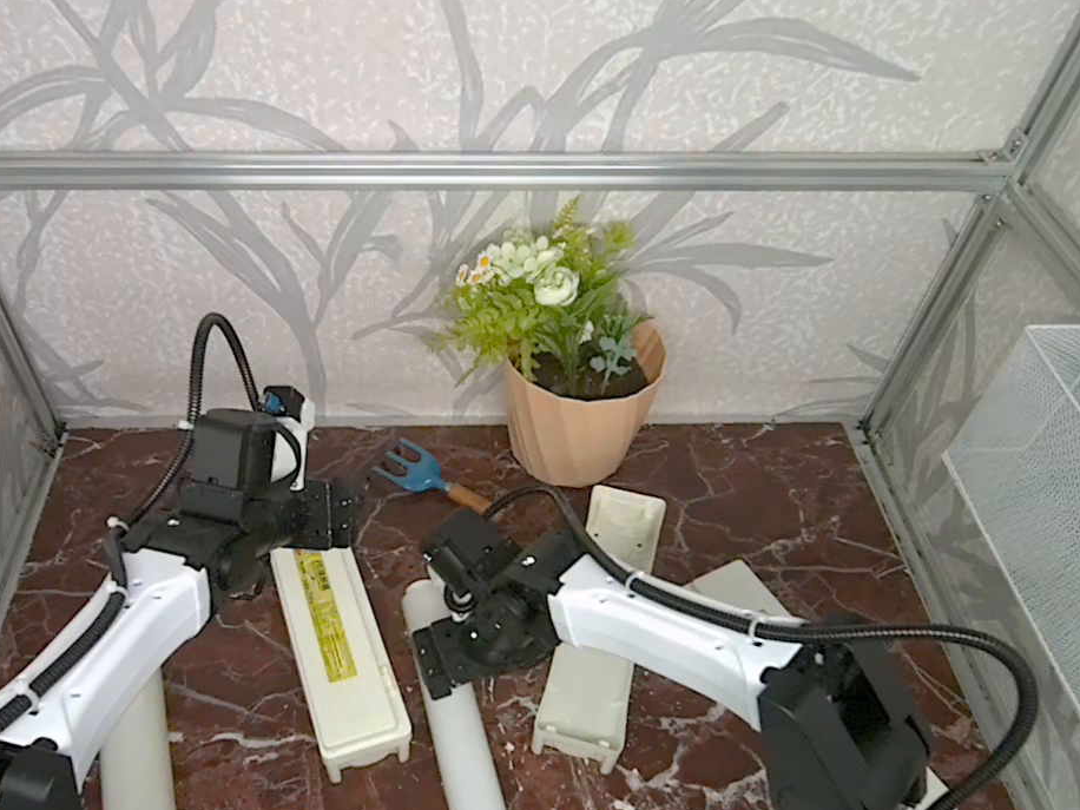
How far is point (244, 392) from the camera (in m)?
0.77
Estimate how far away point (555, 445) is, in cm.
107.4
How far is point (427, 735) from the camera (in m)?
0.91
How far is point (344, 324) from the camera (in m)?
1.15
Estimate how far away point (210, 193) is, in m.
1.00
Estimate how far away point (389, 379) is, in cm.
122.0
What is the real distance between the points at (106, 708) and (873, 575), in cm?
92.5
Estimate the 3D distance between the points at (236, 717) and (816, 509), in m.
0.78
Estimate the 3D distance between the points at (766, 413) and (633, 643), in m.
0.79
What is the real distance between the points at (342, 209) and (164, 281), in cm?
25.1
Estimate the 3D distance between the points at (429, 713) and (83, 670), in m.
0.47
